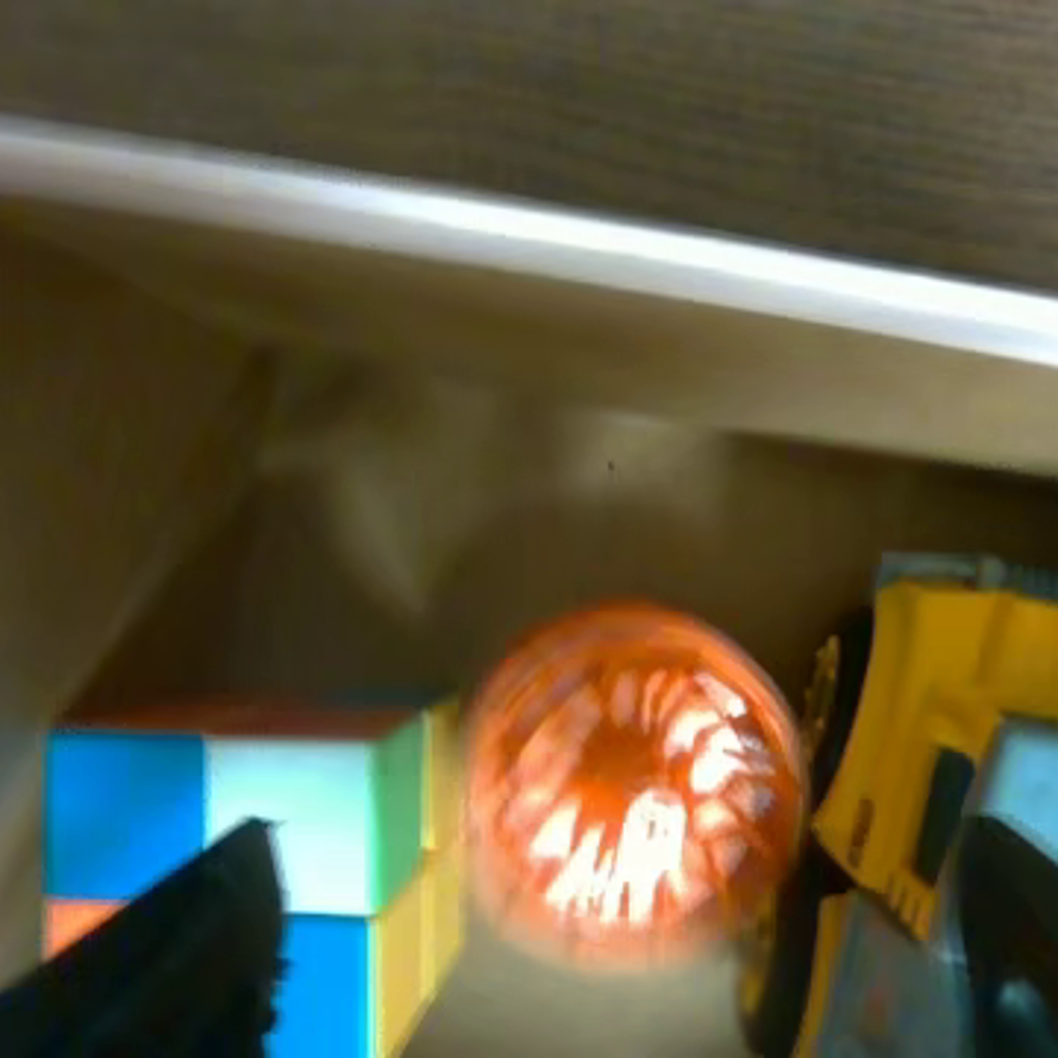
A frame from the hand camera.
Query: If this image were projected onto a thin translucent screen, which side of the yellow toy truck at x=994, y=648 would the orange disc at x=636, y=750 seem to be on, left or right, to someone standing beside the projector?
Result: left
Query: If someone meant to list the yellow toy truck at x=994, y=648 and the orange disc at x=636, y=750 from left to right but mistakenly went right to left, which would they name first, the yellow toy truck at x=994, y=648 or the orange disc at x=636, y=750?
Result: the yellow toy truck
